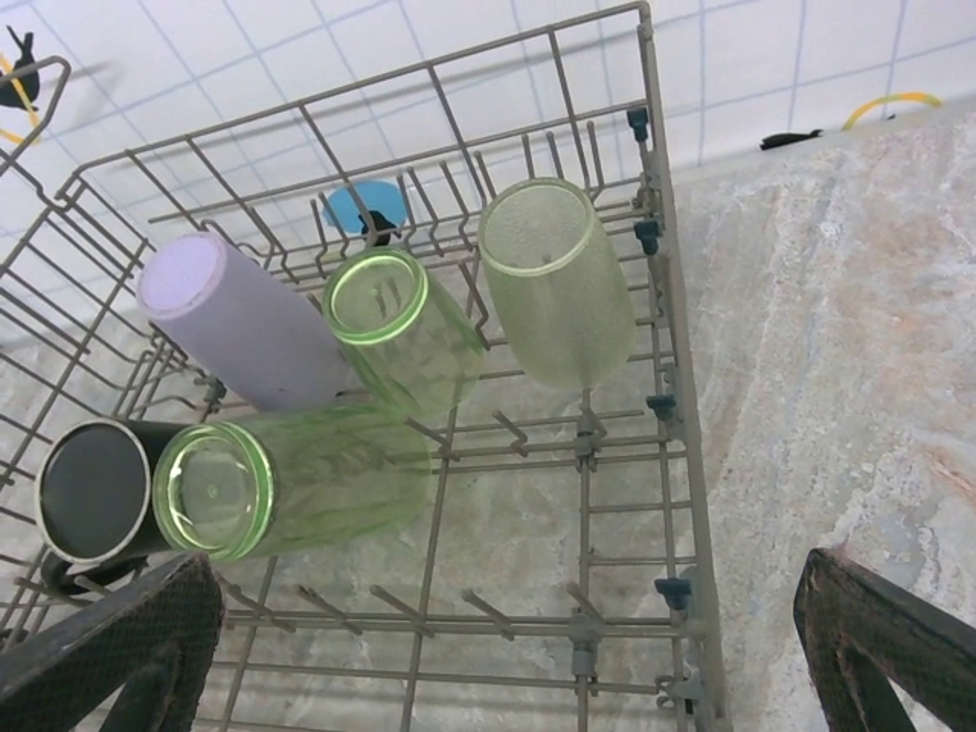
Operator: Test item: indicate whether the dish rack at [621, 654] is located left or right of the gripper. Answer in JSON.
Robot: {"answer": "right"}
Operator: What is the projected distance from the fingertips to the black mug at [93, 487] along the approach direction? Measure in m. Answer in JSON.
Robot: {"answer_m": 0.192}
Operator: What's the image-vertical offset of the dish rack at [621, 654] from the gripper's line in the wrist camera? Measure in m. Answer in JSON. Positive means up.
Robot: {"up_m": -0.197}
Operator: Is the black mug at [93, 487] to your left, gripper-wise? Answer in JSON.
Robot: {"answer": true}
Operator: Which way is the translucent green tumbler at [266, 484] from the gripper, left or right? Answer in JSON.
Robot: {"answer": "left"}
